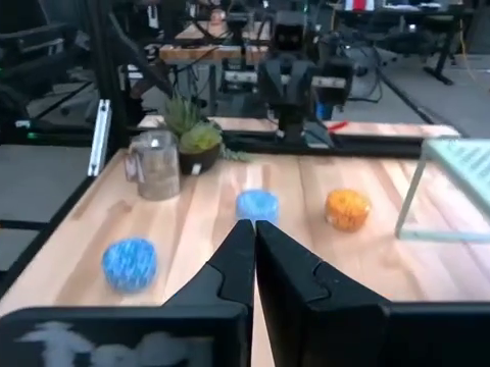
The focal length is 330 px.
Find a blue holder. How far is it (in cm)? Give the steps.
Position in the image: (257, 203)
Edges: (236, 207), (278, 207)
Size in pixels = 278 - 236 = 42 px
Real size ≈ 5.9 cm
Depth = focal length × real size / size in pixels = 330 × 5.9 / 42 = 46.4 cm
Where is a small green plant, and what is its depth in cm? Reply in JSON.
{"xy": [201, 138], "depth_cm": 59.0}
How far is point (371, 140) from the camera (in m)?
0.699
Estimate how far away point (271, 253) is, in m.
0.083
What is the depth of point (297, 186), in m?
0.585
